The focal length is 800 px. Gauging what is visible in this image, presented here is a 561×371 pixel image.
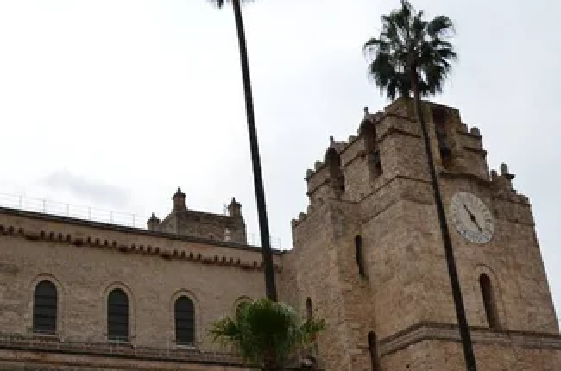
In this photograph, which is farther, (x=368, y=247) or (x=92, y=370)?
(x=368, y=247)

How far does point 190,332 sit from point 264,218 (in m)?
13.2

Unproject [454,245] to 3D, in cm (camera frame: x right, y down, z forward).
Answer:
(616, 217, 2914)

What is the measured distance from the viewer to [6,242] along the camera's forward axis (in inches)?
1088

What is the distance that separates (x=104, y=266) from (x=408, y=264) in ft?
36.1

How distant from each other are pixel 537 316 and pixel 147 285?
569 inches

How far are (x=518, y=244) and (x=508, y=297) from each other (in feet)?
8.74

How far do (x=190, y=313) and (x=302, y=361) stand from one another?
15.4 ft

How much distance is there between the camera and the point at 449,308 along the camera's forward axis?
27.7 meters

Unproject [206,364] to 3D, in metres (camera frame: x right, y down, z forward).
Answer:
(-2.51, 6.10, 26.88)

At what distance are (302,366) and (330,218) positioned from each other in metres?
5.61

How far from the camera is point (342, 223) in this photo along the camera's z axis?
3057 centimetres

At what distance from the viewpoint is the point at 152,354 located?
27.1 meters

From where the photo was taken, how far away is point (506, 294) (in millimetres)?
29708

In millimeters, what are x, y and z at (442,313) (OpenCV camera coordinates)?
(5436, 4315, 27428)

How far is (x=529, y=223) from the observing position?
106 feet

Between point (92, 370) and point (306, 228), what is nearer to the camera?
point (92, 370)

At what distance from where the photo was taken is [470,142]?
3297cm

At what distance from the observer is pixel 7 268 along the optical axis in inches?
1072

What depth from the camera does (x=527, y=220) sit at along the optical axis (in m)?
32.4
